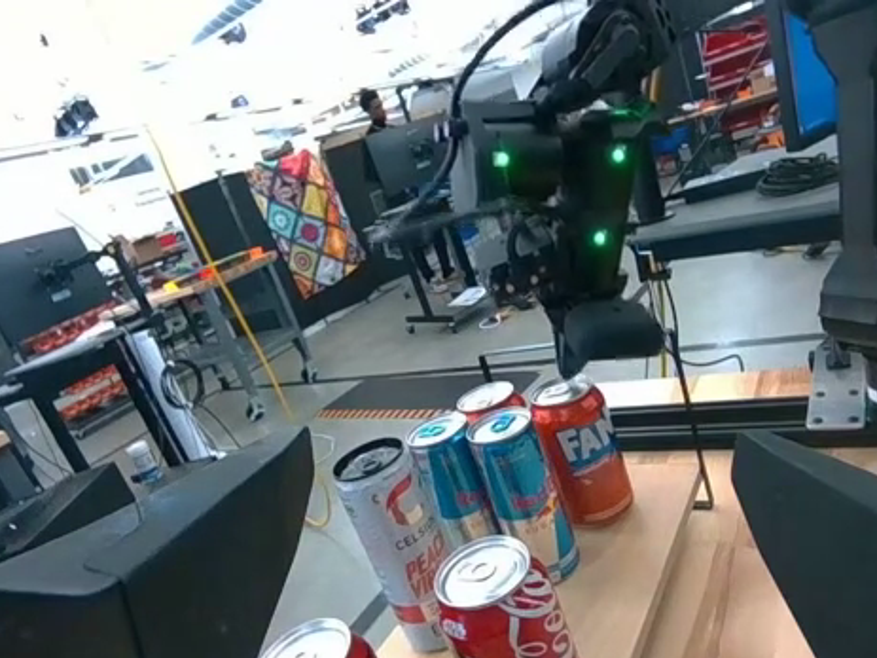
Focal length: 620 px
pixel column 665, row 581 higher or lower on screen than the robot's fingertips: Lower.
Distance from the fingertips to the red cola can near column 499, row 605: 22.4 cm.
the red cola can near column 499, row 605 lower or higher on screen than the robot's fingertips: Lower.
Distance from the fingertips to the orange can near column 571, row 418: 39.7 cm.
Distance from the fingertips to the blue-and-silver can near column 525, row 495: 36.0 cm.
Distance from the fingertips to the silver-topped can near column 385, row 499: 32.3 cm.
